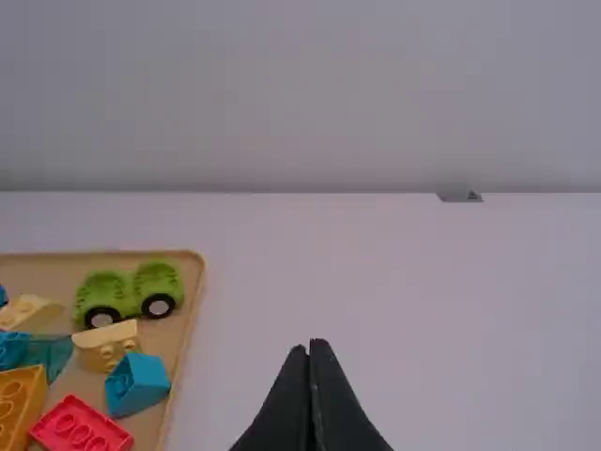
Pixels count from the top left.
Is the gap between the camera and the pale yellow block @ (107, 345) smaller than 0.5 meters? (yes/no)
yes

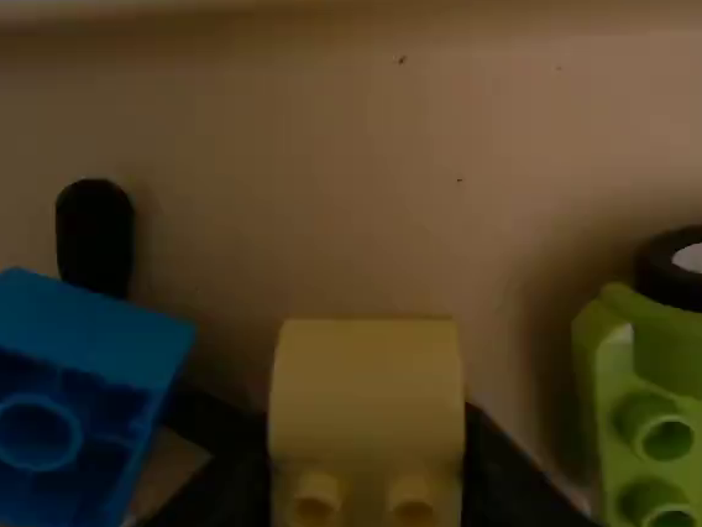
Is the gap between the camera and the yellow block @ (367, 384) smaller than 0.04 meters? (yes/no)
no

